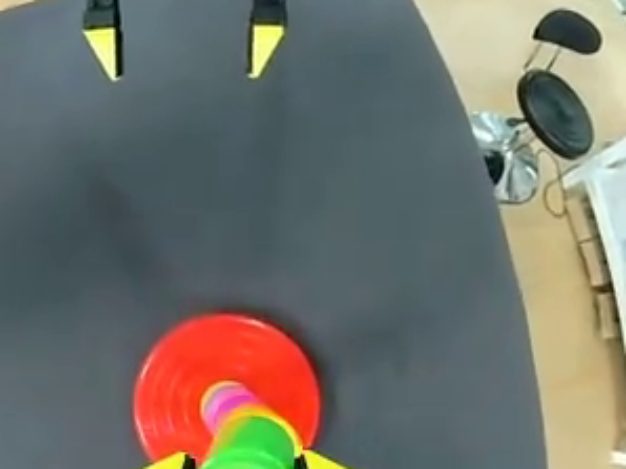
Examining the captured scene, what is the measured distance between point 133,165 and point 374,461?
15.50 inches

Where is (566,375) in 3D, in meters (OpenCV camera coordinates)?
(0.897, 0.448, 1.312)

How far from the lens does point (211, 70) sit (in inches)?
19.50

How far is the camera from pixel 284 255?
0.444 m

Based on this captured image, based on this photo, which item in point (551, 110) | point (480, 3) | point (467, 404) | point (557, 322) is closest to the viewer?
point (467, 404)

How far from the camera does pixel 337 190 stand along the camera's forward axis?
0.480 metres

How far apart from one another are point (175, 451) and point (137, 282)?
163 mm

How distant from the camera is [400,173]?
0.507 meters

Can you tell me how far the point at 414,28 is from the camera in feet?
1.978

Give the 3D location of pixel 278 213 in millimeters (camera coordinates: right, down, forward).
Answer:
(-35, -22, 457)

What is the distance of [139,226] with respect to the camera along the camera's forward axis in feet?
1.375

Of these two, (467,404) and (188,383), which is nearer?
(188,383)

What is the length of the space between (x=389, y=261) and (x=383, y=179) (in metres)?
0.095

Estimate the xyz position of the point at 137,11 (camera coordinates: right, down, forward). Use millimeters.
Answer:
(-218, -304, 504)

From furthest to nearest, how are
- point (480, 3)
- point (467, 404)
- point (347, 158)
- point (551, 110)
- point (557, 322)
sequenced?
point (480, 3), point (557, 322), point (551, 110), point (347, 158), point (467, 404)

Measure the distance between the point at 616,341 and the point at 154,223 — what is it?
172.1cm

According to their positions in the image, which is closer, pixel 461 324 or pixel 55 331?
pixel 55 331

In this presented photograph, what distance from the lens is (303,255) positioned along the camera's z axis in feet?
1.471

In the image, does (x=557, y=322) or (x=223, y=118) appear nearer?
(x=223, y=118)

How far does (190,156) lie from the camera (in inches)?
17.88

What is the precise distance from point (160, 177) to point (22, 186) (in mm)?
156

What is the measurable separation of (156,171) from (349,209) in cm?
20.7

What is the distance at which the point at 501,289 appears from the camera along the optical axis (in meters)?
0.492
